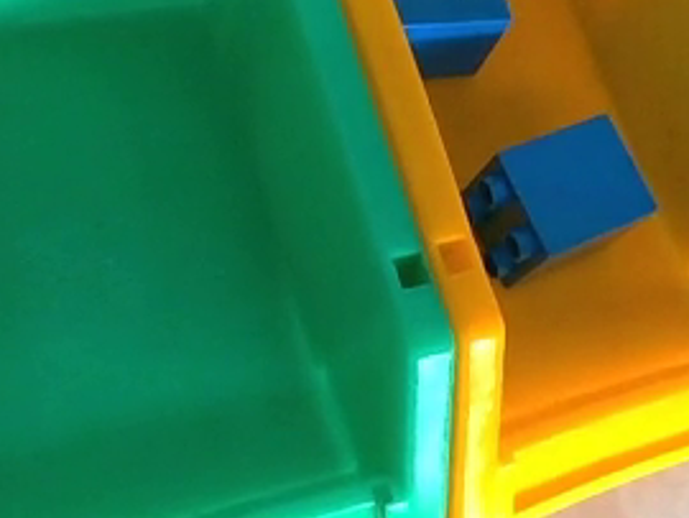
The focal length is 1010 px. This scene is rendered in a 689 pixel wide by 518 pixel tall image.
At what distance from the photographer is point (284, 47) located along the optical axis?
23.1cm

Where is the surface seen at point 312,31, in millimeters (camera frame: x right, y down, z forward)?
(-7, -49, 215)

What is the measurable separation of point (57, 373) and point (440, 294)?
108 millimetres

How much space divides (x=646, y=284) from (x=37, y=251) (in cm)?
17.4

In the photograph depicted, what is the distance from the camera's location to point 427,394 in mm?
203

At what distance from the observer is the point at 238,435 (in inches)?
10.21

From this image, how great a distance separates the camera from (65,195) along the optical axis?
27.1 cm

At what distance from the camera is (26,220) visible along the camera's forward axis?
267 mm

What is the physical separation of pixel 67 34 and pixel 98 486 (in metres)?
0.125

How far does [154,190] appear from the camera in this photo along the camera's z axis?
277 mm

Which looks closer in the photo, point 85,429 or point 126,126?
point 85,429

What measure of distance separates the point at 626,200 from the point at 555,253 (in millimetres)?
28

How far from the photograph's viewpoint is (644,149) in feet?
1.014

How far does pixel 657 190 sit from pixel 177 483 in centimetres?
16.7

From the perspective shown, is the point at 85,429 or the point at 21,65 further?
the point at 21,65

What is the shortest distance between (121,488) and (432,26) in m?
0.146

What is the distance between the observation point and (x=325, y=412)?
262mm

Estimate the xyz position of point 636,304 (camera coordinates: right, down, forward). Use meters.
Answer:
(0.087, 0.014, 0.296)

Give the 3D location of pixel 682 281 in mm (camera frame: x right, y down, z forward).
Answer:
(103, 7, 300)

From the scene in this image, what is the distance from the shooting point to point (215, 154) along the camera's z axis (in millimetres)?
283
